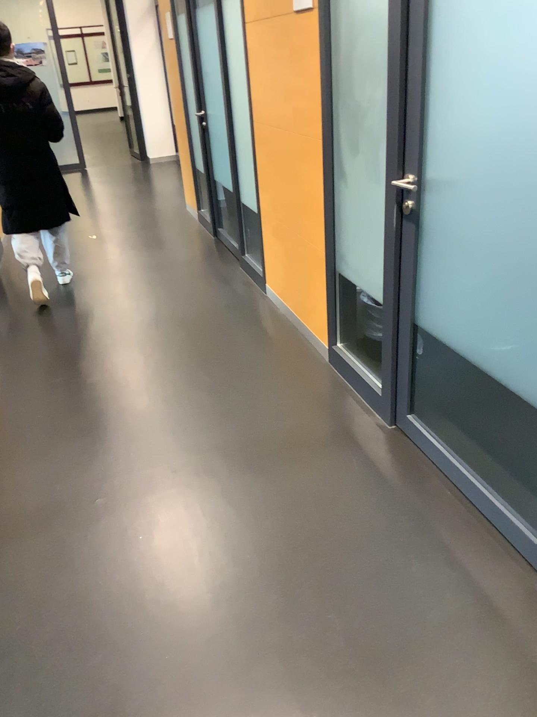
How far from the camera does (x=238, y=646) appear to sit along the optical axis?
1618 mm

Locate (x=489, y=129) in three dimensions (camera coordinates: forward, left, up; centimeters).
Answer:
(157, -59, 59)

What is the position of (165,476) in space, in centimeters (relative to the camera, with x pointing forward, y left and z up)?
(232, 40, -49)

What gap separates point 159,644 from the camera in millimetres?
1648

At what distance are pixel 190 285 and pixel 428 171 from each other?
2.52 meters

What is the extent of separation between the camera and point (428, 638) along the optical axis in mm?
1601

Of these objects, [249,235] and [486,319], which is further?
[249,235]

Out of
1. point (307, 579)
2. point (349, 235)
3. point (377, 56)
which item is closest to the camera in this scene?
point (307, 579)

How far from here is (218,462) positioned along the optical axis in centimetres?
238

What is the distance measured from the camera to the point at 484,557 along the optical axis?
5.98 feet

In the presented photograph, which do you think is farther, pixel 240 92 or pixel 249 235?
pixel 249 235

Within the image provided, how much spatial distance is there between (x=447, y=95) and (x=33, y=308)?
10.1 ft

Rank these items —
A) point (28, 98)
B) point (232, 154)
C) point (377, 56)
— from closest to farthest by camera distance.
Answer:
point (377, 56), point (28, 98), point (232, 154)

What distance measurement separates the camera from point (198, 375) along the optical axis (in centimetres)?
303

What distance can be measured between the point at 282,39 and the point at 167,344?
167 centimetres

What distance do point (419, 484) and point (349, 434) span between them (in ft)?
1.32

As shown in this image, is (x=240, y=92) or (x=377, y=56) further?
(x=240, y=92)

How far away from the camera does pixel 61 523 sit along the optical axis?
2.12 meters

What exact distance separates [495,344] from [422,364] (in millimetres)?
1209

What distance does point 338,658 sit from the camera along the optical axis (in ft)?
5.14

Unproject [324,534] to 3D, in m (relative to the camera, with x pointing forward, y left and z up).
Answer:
(1.98, -0.19, -0.61)

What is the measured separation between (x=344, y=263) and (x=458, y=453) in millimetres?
940

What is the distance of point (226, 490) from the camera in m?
2.22
